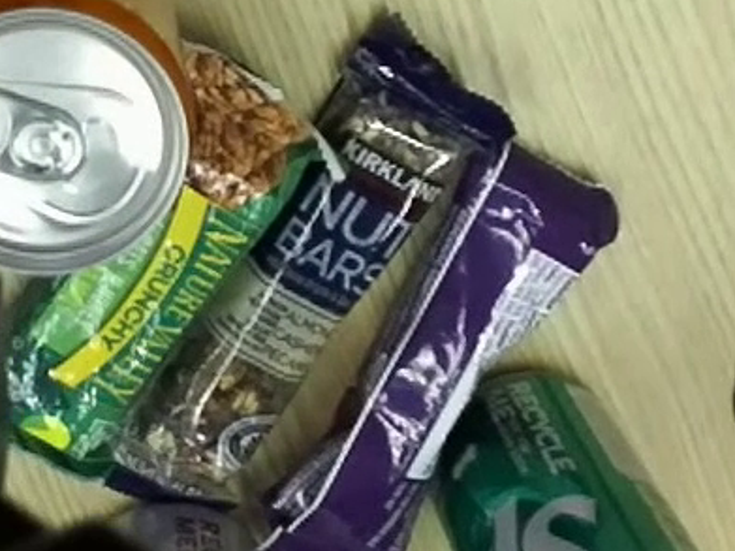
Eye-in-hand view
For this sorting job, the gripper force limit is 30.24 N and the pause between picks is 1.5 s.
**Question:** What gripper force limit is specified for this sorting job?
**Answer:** The specified gripper force limit is 30.24 N.

**Question:** How far back from the lens is the surface at (457, 431), in centimetres?
**Answer:** 40.0 centimeters

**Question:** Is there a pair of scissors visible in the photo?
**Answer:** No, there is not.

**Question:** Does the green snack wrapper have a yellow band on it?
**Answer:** Yes, the green snack wrapper has a yellow band across it.

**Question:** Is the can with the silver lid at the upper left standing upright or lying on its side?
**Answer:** Standing upright

